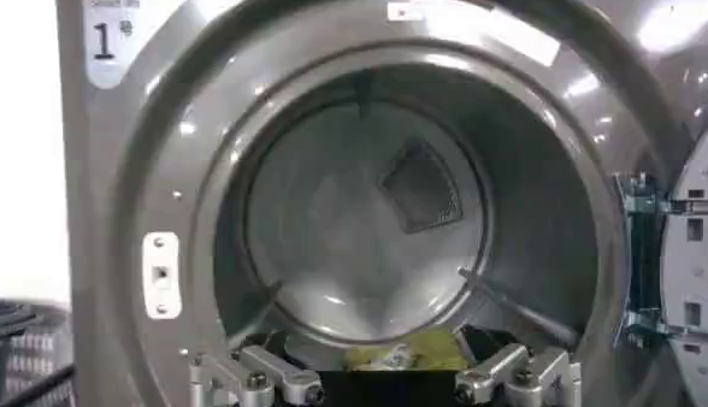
> the camera and the surface at <111, 403> more than 5 centimetres apart?
nope
> At which pixel can you see a yellow-green garment, and how far away, in cm?
<412, 351>, 7.8 centimetres
> What is the distance between the camera and the surface at <322, 139>?
The range from the camera to the surface at <322, 139> is 8.6 centimetres.
